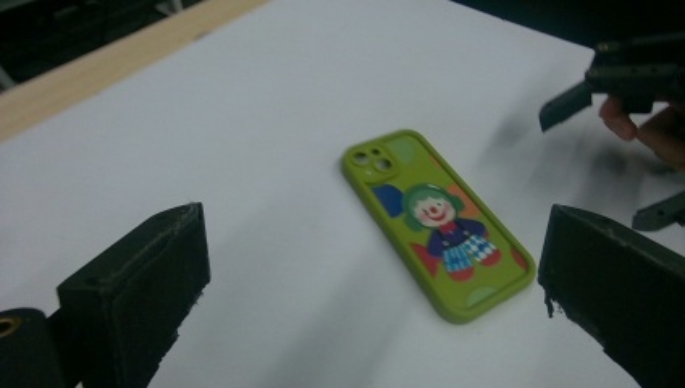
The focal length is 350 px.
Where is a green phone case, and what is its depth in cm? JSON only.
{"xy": [469, 262], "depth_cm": 22.7}
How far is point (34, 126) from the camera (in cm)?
28.6
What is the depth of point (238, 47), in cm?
37.0
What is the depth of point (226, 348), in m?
0.20
